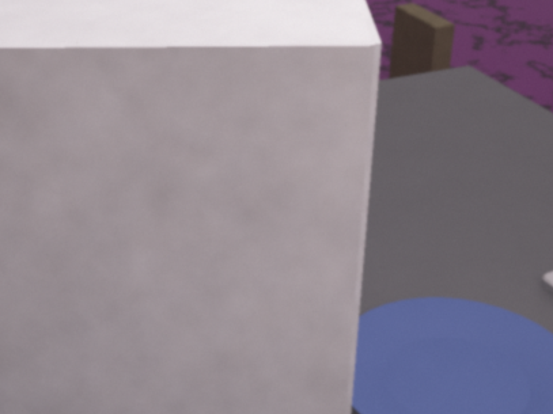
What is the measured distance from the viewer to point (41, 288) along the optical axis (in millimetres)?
519

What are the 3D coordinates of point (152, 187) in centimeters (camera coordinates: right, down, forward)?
(-6.6, -1.0, 49.0)

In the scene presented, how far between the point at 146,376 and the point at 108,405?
3.4cm

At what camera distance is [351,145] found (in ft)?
1.581

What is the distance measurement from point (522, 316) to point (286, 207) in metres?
0.424

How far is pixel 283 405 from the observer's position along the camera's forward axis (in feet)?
1.858

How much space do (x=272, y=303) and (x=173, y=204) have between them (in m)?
0.085

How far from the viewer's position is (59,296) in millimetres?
522

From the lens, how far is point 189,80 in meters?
0.461

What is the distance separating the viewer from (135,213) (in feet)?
1.632

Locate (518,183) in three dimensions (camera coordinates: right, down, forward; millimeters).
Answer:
(281, -27, 1110)

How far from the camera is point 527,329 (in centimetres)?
83.7

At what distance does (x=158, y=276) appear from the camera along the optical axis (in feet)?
1.698
